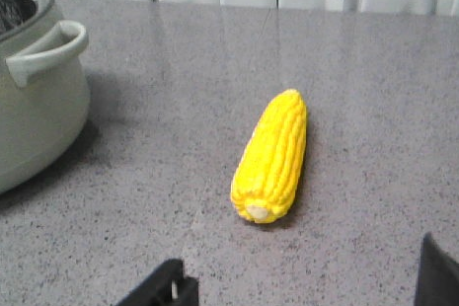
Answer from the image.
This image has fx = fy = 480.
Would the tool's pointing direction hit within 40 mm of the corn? Nope
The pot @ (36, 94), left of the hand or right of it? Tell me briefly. Left for the pot.
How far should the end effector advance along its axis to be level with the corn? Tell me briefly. Looks like 256 mm.
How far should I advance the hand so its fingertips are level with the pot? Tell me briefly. Roughly 278 mm ahead of the tips.
